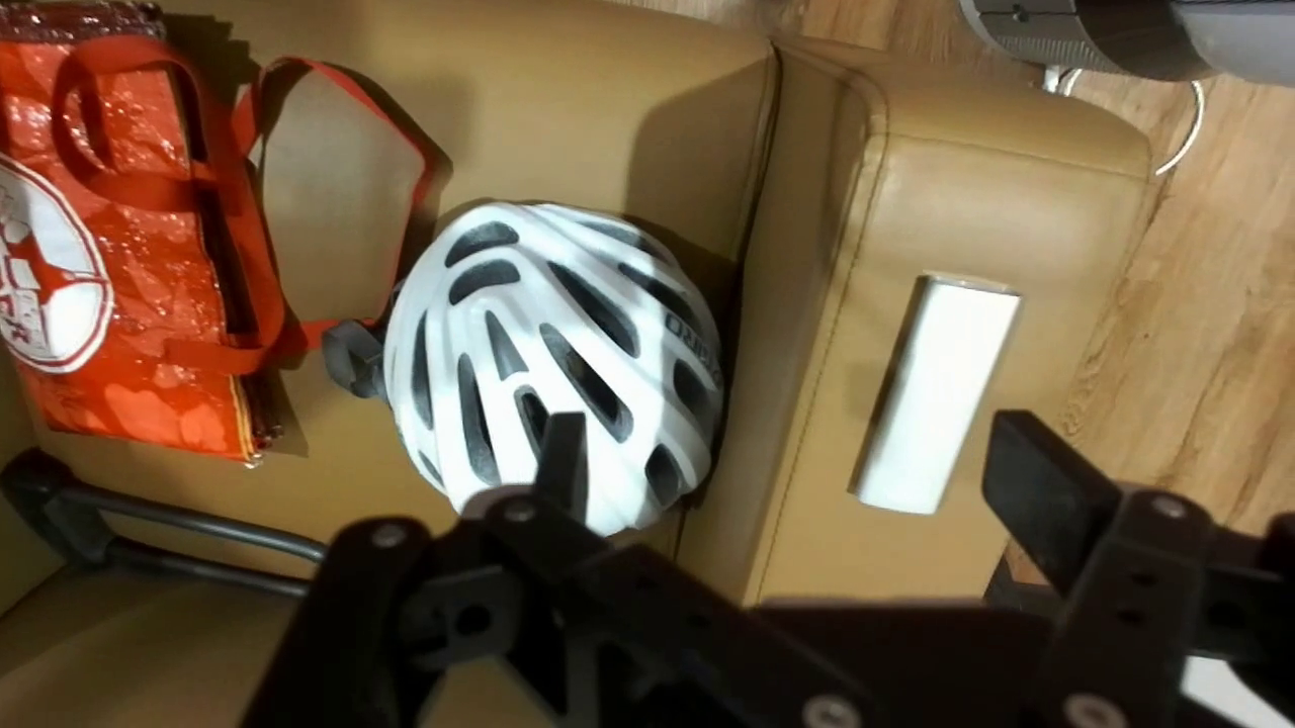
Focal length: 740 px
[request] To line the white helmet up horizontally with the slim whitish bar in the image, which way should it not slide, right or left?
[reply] left
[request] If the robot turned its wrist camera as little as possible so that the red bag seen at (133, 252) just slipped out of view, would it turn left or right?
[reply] right
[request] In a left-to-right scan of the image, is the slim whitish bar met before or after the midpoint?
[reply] after
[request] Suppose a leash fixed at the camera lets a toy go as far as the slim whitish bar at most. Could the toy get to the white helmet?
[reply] no
